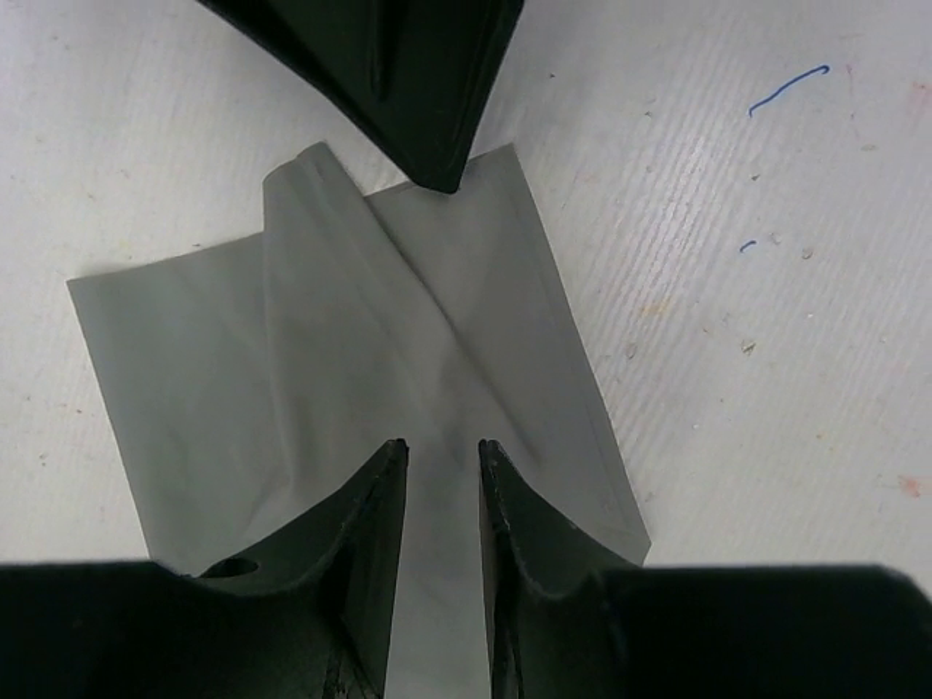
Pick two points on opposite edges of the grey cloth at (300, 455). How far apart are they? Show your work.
Physical span ≈ 16.6 cm
Endpoints: (139, 511), (584, 358)
Apparent span = √((584 − 139)² + (511 − 358)²) = 471 px
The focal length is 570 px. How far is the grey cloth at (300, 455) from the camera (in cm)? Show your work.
Distance from the camera = focal length × physical span ÷ apparent span = 570 × 16.6 ÷ 471 = 20.1 cm
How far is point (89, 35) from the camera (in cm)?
17.0
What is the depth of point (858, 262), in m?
0.168
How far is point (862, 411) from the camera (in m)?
0.177
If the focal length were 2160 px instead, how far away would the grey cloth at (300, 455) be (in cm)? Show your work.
Distance from the camera = focal length × physical span ÷ apparent span = 2160 × 16.6 ÷ 471 = 76.1 cm
